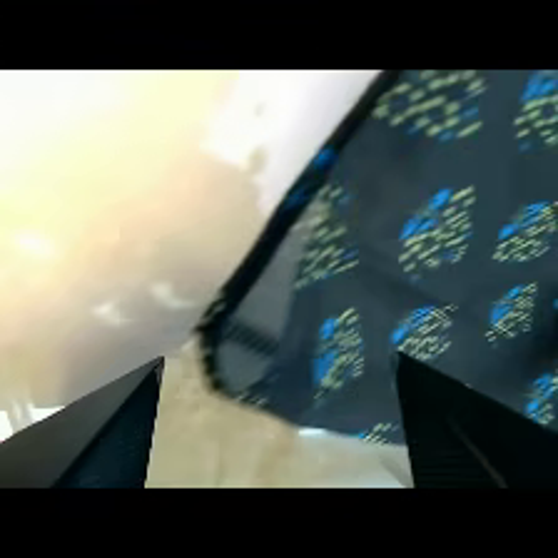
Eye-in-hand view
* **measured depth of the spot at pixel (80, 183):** 5.1 inches
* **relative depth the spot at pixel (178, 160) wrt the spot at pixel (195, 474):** -2.0 inches
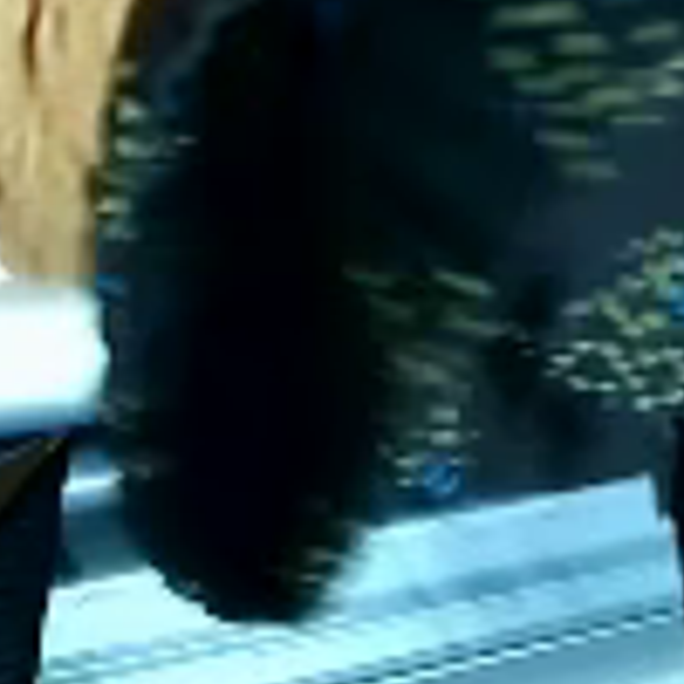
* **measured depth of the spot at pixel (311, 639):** 10.7 inches
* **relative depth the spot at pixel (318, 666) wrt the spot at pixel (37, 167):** 3.0 inches
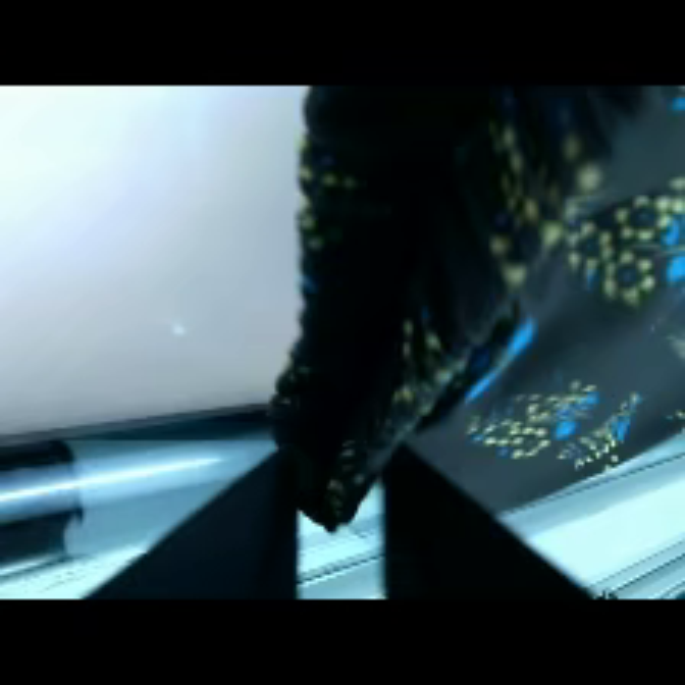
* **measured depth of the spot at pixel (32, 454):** 5.4 inches
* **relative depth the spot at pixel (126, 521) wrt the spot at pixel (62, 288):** 1.2 inches
